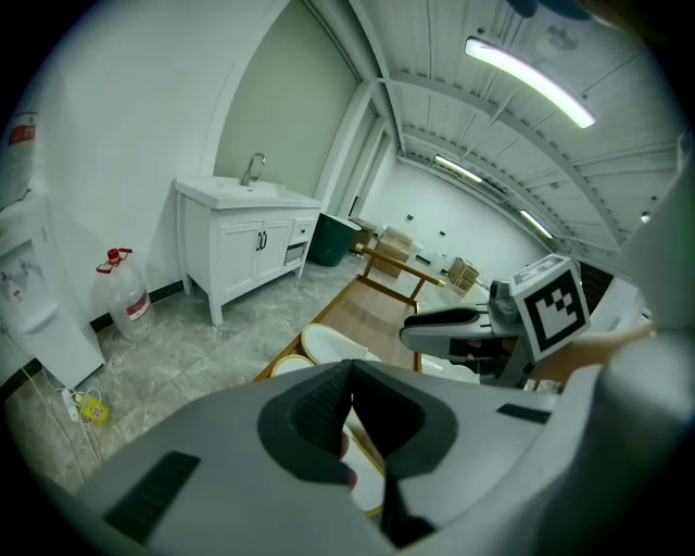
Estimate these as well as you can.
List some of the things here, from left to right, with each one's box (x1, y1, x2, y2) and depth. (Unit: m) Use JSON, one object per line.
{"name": "white sink cabinet", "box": [175, 177, 320, 326], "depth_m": 0.743}
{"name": "dark green bin", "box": [307, 213, 361, 266], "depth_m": 1.881}
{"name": "cardboard box", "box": [350, 217, 376, 251], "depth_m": 2.830}
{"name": "cardboard box", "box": [374, 240, 408, 278], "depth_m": 2.576}
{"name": "cardboard box", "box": [447, 257, 466, 283], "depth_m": 3.890}
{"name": "cardboard box", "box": [463, 266, 479, 283], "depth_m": 3.517}

